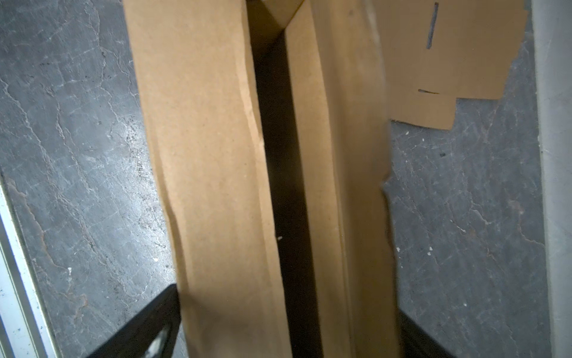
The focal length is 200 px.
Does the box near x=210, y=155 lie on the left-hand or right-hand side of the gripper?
Left.
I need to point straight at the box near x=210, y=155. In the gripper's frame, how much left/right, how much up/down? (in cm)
2.5 centimetres left; 5.8 centimetres up.
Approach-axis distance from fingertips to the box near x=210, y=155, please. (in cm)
Around 1.7 centimetres.
